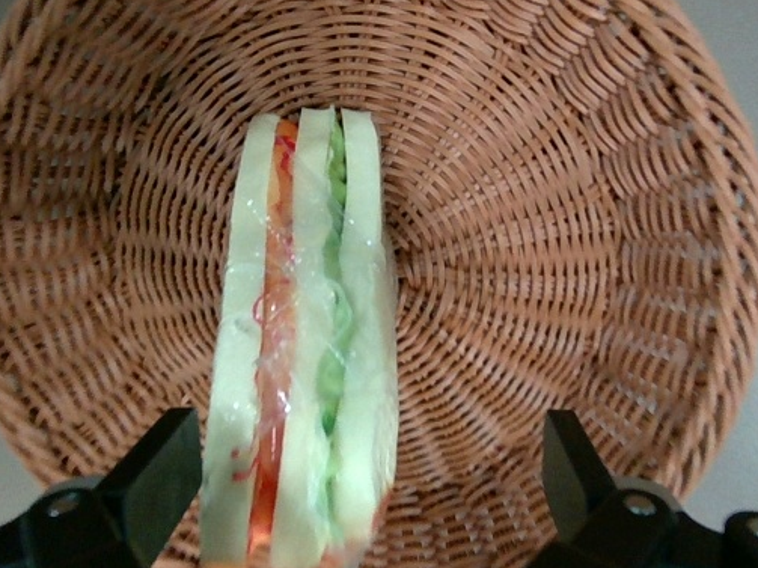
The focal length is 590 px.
Horizontally, the sandwich located at (302, 357) is offset from the gripper to the left.
Horizontally, the basket located at (582, 164) is offset from the gripper to the right.
Counting only the direction the gripper points, the basket located at (582, 164) is ahead of the jaw tips by 81 millimetres.
